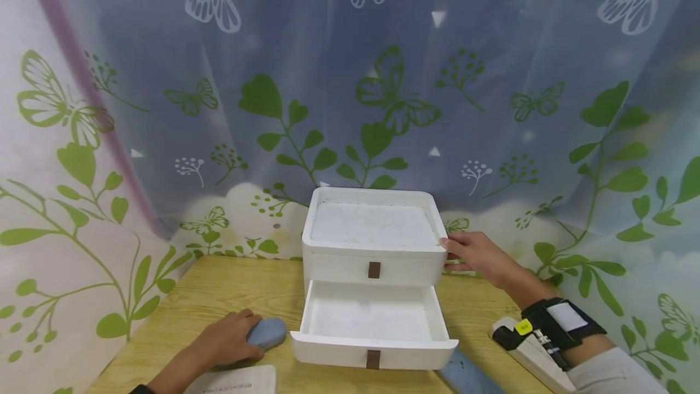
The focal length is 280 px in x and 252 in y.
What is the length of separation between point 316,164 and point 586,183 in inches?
21.81

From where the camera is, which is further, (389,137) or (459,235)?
(389,137)

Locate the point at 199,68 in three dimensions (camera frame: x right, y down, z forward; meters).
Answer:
(-0.252, -0.241, 0.462)

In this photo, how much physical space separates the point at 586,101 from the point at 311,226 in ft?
1.748

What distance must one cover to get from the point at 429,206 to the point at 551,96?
30.5cm

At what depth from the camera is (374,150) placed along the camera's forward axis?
1.884 ft

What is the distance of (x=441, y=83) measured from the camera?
478 mm

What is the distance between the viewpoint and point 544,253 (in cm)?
69.0

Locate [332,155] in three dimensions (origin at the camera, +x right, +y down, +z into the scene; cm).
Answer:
(-3.8, -9.6, 57.9)

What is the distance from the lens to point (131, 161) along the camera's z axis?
548 mm

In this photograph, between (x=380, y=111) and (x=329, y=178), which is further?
(x=329, y=178)

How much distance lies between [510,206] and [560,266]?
0.214m

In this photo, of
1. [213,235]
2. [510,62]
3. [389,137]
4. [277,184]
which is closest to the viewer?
[510,62]

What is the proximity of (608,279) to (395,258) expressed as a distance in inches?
18.31

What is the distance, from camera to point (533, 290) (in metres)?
0.370

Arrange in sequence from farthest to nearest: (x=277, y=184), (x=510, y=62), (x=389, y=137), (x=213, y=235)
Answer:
(x=213, y=235) → (x=277, y=184) → (x=389, y=137) → (x=510, y=62)

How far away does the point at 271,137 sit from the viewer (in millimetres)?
544

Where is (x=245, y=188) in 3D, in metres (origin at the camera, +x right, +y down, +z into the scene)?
(-0.242, -0.022, 0.636)

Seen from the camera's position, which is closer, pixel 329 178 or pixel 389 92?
pixel 389 92

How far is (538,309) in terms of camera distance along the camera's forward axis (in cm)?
35.6

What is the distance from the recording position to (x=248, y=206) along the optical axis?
26.28 inches

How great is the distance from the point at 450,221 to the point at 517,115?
29.3cm

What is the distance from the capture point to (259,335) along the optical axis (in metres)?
0.537
